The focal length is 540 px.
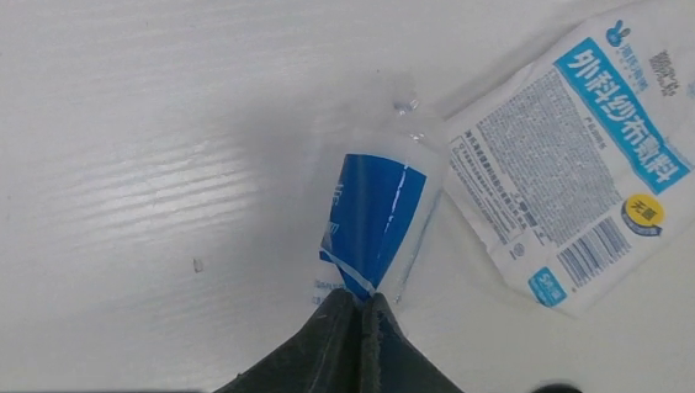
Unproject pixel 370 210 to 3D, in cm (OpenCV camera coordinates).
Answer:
(0.6, 0.4, 14.5)

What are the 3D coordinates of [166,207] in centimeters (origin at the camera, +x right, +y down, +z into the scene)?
(-6.7, 0.5, 20.4)

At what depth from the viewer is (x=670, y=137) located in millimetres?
207

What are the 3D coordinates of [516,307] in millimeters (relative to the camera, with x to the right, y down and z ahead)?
(73, 48, 222)

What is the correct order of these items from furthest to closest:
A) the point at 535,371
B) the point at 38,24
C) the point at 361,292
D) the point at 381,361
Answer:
the point at 535,371 → the point at 38,24 → the point at 361,292 → the point at 381,361

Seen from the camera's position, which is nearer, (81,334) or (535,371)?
(81,334)

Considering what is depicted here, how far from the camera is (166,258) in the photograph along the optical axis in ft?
0.674

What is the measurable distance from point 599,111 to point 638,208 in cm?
4.4

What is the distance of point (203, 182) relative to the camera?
20.5 cm

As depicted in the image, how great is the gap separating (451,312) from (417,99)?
0.289 feet

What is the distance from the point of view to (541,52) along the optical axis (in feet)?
0.710

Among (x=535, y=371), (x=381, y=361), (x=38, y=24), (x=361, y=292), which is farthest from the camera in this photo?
(x=535, y=371)

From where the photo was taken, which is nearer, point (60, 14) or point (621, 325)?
point (60, 14)

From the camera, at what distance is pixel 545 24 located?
21.6 centimetres

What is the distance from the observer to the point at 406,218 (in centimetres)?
14.5

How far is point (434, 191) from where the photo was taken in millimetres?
153

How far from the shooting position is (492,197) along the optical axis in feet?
0.665

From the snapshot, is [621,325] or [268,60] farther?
[621,325]

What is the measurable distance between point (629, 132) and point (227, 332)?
6.91 inches

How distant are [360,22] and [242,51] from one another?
0.046 meters

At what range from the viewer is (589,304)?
0.690 ft

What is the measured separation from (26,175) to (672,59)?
0.800ft

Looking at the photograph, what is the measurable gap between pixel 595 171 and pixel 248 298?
0.145 metres
